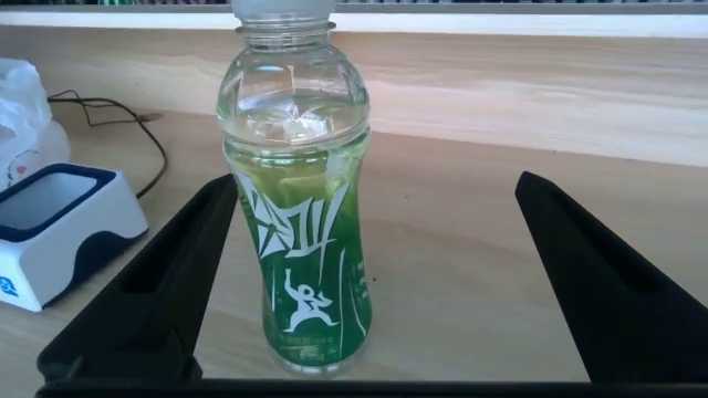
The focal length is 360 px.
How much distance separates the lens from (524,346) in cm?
24.4

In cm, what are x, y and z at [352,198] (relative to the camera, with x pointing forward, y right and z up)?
(16.1, 0.1, 0.0)

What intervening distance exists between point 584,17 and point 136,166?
0.530 meters

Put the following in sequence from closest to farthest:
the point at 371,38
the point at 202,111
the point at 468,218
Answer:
1. the point at 468,218
2. the point at 371,38
3. the point at 202,111

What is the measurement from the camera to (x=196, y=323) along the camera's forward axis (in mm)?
87

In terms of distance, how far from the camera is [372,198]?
39.8 centimetres

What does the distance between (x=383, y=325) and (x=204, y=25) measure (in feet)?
1.334

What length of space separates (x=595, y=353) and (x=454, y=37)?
428 mm

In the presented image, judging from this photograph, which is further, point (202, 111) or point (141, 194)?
point (202, 111)

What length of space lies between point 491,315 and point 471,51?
0.320 meters

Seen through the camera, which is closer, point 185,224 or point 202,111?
point 185,224

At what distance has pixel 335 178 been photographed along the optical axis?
14.4 centimetres

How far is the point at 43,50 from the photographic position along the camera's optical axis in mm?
668

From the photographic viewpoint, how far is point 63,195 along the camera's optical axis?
0.303m

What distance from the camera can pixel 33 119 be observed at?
449 mm

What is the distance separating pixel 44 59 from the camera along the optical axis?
680mm

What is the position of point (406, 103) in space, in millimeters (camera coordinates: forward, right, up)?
(501, 77, 133)

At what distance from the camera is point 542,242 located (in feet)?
0.351

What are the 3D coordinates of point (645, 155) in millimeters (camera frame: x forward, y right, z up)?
(443, 365, 54)

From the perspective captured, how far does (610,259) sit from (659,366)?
0.025m

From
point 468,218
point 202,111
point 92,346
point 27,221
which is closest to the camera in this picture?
point 92,346

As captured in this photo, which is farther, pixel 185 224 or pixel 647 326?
pixel 185 224

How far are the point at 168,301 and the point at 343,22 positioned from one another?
378mm
